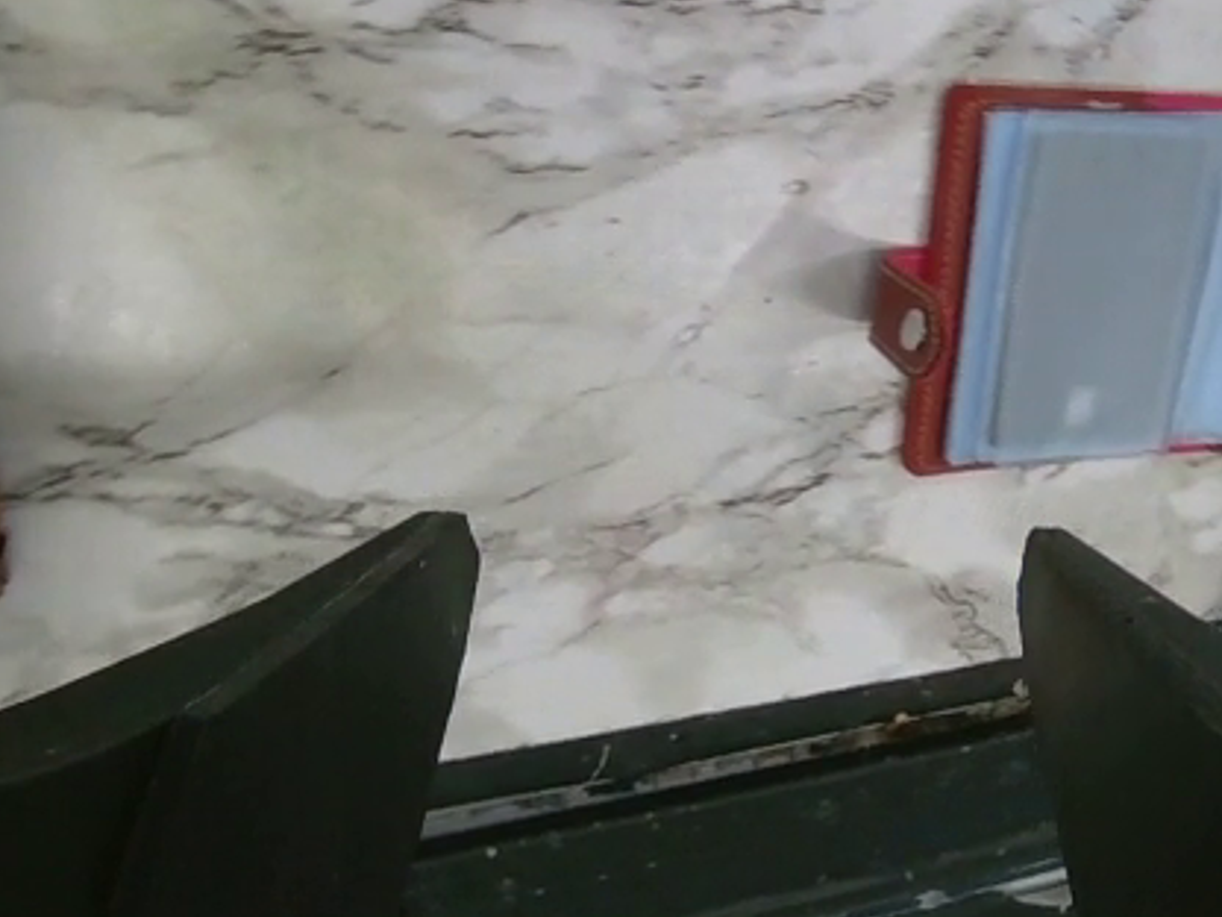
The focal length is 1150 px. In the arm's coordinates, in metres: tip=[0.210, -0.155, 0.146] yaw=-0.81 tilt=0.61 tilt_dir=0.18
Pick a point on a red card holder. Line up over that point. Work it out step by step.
Red card holder: at (915, 330)
Spot straight below the gripper: (546, 296)
Gap right in the image ~ 0.077 m
Gap up in the image ~ -0.007 m
Image right, in the arm's axes = (cos(yaw), sin(yaw)) = (cos(-0.81), sin(-0.81)) = (0.689, -0.724)
Image up, in the arm's axes = (-sin(yaw), cos(yaw)) = (0.724, 0.689)
Move = gap right * image right + gap up * image up = 0.077 * (0.689, -0.724) + (-0.007) * (0.724, 0.689) = (0.048, -0.061) m
Target = tip + move = (0.210, -0.155) + (0.048, -0.061) = (0.258, -0.216) m
Distance to move = sqrt(0.048**2 + (-0.061)**2) = 0.078 m
Lined up before the move (within 0.02 m)? 0.078 >= 0.02, so no
